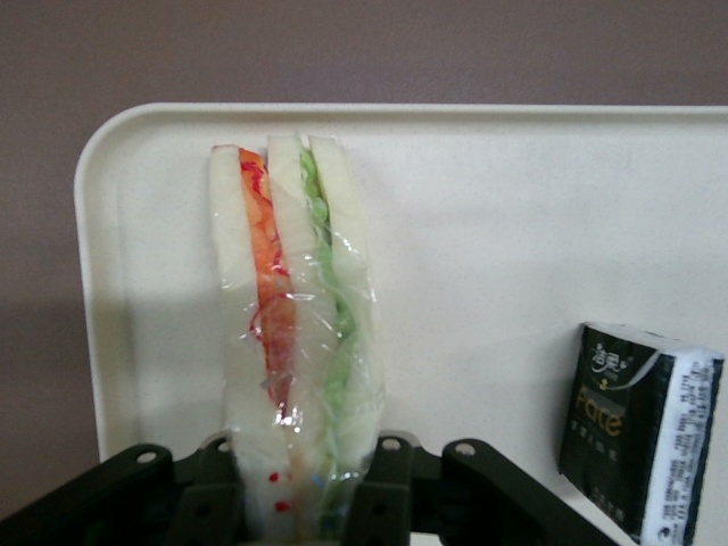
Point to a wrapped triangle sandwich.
(295, 340)
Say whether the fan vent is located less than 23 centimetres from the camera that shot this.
Not in this picture.
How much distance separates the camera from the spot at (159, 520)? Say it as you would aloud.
Eleven centimetres.
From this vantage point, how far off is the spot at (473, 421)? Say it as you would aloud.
Twenty centimetres.
